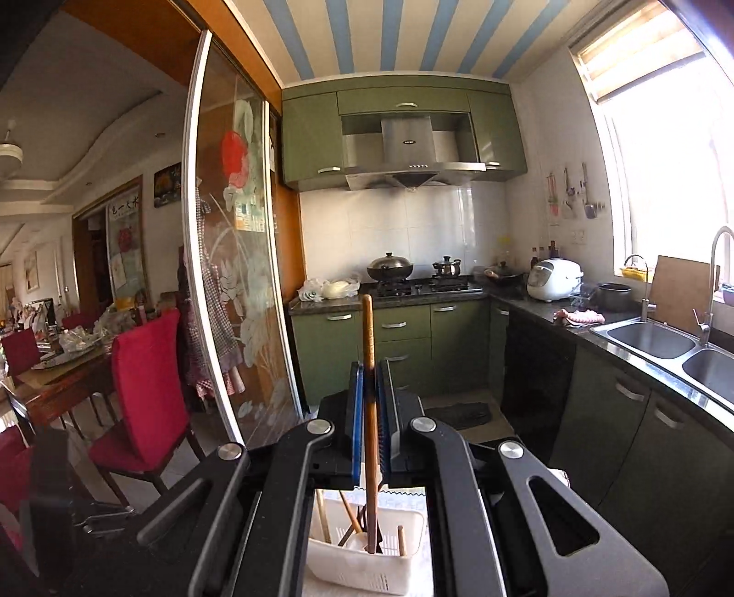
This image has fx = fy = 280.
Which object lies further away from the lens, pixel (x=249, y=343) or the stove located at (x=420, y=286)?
stove located at (x=420, y=286)

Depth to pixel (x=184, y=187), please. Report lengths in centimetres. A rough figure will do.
72

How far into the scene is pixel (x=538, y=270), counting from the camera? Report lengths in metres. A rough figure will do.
1.32

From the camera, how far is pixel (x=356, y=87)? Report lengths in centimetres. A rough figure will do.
156

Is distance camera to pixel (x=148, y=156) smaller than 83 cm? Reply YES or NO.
NO

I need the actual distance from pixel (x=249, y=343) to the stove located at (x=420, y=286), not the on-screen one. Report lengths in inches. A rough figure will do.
44

